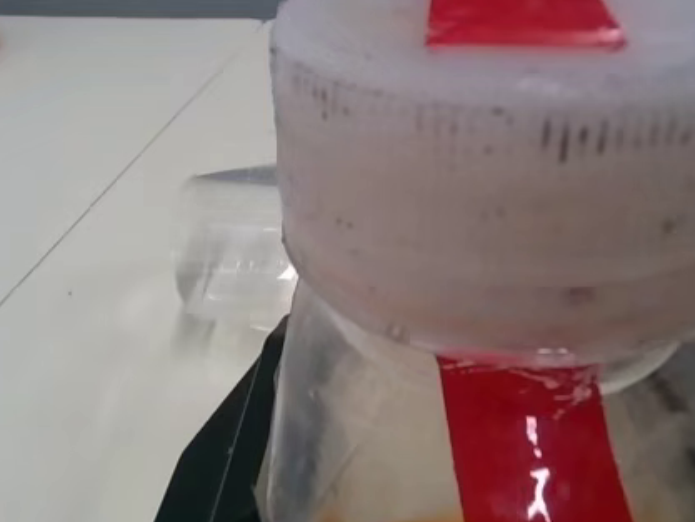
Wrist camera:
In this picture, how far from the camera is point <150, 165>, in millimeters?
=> 389 mm
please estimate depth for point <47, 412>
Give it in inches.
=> 9.7 in
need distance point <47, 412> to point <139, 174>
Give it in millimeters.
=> 170 mm
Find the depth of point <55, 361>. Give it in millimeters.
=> 267 mm
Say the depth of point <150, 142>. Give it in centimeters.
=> 41.3 cm
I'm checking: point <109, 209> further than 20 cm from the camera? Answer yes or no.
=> Yes
